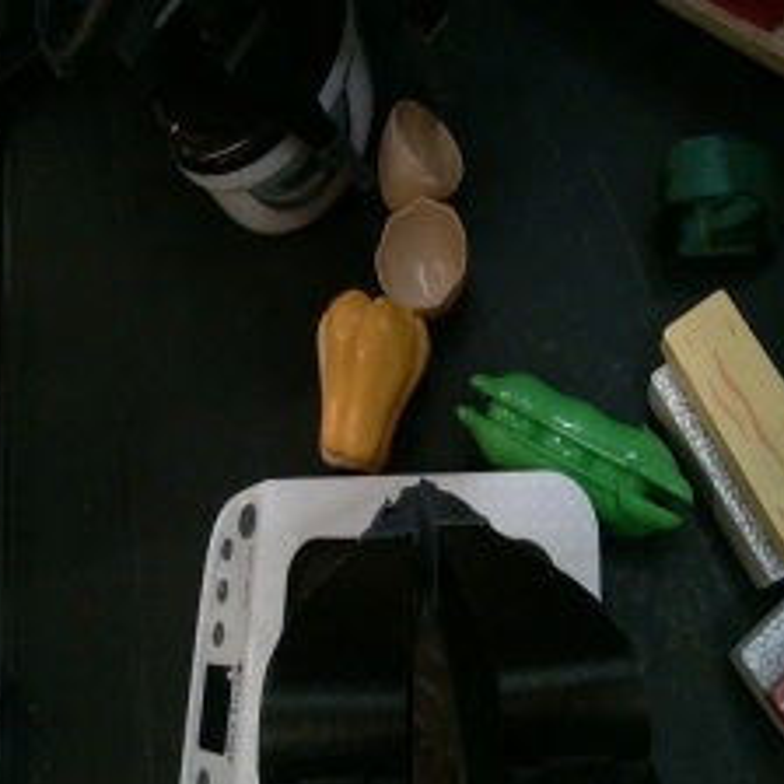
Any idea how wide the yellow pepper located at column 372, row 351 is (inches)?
1.6 in
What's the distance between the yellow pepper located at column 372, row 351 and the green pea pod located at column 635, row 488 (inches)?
4.4 in
